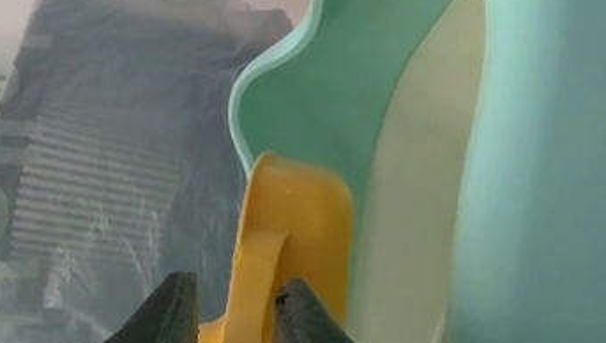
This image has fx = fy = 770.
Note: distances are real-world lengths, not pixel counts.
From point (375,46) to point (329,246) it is 205 millimetres.
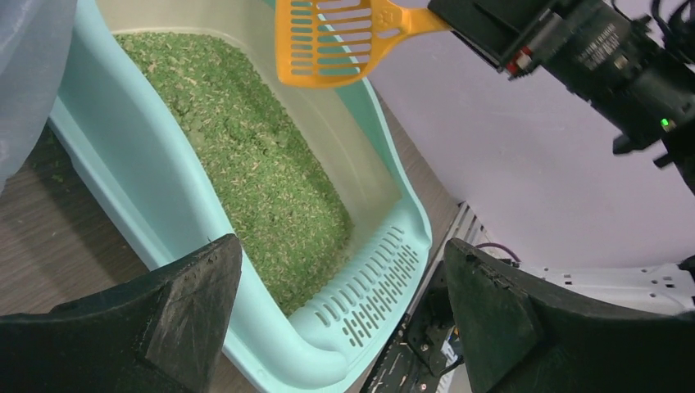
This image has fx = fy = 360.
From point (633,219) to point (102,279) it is 832 millimetres.
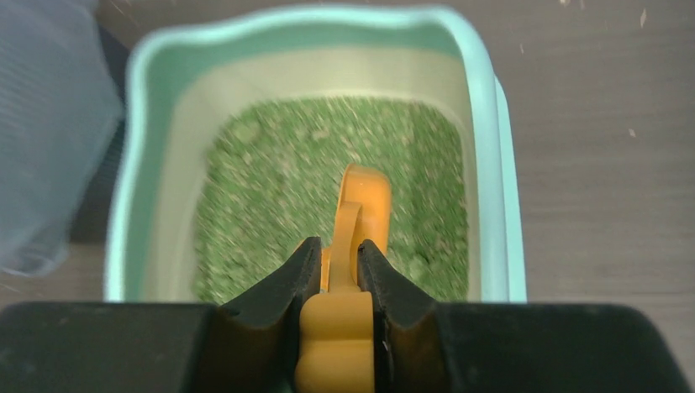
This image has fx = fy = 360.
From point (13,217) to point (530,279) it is 430 millimetres.
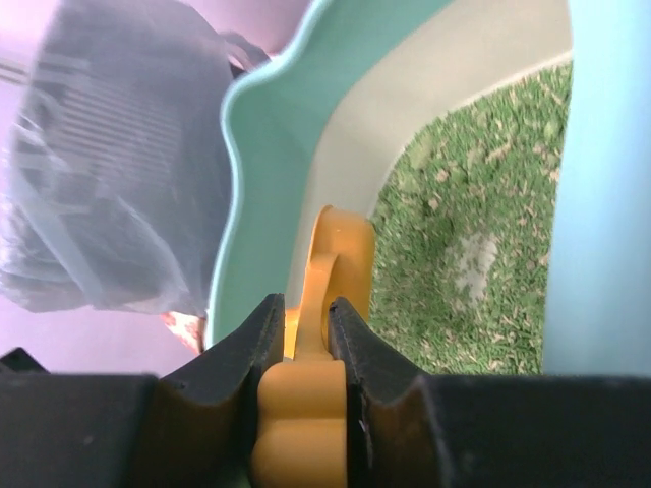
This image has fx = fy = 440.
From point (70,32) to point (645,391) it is 394 millimetres.
